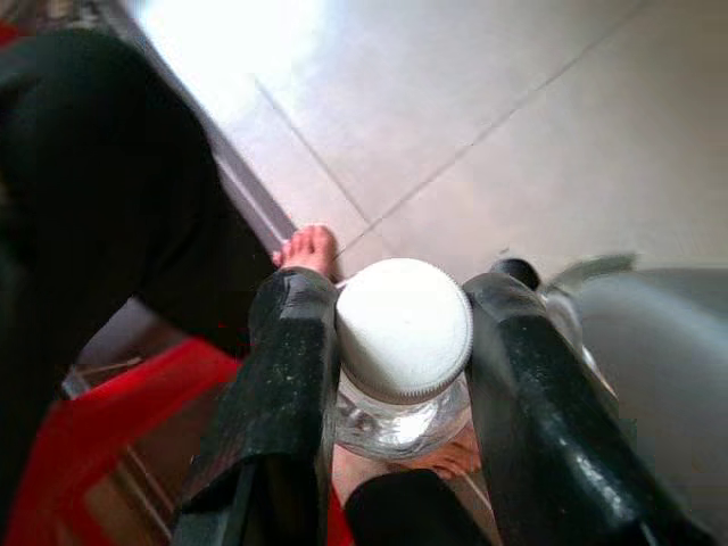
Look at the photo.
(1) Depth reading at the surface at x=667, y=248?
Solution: 589 mm
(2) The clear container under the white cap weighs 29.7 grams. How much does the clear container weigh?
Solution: 29.7 grams
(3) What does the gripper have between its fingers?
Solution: It is holding a clear container with a white ribbed cap.
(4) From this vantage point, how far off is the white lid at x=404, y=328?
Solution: 85 mm
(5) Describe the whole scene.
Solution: A gripper with two black fingers holds a clear container with a white cap, seen from above. Below it are bare feet on a pale tiled floor, with a dark-clothed leg on the left. There is something bright red at the lower left and a blurry grey surface on the right.
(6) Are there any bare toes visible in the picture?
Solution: Yes, bare toes can be seen near the floor.
